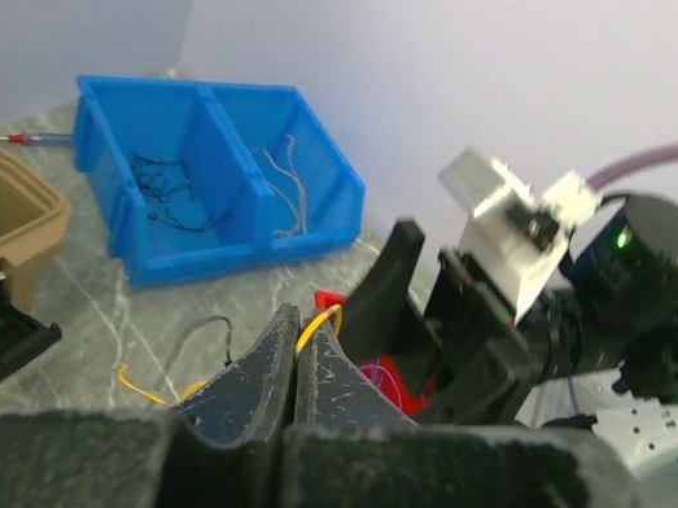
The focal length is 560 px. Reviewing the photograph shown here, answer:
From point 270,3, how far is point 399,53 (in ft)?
0.678

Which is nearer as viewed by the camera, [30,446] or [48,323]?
[30,446]

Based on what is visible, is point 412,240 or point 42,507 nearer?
point 42,507

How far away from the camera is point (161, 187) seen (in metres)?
0.712

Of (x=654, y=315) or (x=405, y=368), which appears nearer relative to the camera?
(x=654, y=315)

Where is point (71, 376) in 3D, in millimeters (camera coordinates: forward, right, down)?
(520, -252, 115)

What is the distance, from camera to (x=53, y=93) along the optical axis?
2.363 feet

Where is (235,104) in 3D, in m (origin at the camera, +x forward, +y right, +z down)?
(0.761, -0.142, -0.205)

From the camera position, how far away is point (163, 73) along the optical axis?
2.934 ft

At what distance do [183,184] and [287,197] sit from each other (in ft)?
0.502

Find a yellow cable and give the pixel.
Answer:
[305, 337]

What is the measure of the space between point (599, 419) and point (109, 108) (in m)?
0.638

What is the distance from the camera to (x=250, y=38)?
2.740 ft

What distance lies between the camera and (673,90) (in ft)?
2.081

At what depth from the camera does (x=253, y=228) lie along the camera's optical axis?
2.117ft

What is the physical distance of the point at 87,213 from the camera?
0.646m

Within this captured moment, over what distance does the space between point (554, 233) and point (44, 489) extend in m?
0.247

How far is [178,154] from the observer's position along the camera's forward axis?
751 mm
